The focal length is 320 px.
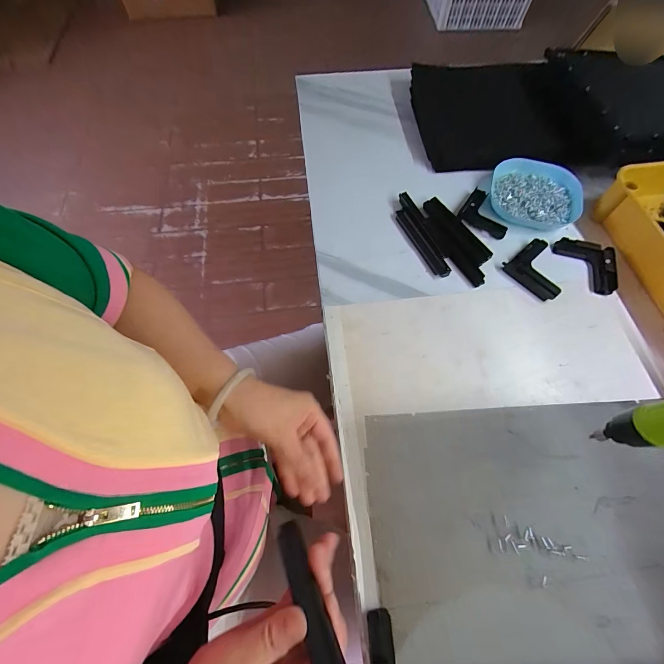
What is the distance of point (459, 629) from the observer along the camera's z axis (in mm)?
283

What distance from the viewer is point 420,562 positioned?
0.310 meters

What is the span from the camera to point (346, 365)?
39.0 centimetres

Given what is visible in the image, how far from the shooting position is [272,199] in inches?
59.44

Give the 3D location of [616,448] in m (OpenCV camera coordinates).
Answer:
(0.306, 0.126, 0.341)

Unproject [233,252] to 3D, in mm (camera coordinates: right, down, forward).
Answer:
(-425, -346, 1368)

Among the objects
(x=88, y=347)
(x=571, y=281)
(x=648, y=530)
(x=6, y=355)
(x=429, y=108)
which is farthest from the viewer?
(x=429, y=108)

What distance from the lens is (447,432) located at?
1.140 feet

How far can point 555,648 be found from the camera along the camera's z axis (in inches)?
10.83

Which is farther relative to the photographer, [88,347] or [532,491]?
[532,491]

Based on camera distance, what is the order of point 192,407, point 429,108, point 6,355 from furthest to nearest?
point 429,108
point 192,407
point 6,355

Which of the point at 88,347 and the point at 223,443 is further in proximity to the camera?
the point at 223,443

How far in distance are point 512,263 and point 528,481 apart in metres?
0.278

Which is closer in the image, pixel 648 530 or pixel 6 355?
pixel 6 355

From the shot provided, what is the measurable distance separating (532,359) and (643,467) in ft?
0.484

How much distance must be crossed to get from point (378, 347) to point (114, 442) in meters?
0.284

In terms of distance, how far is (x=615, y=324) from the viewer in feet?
1.359

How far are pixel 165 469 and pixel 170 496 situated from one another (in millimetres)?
18

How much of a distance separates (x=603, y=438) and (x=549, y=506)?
0.087 meters

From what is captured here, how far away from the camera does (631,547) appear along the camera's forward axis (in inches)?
12.33

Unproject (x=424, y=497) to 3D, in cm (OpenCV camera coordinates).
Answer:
(9.8, 17.4, 33.3)

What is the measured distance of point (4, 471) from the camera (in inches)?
6.31

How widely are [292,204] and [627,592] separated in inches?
61.55
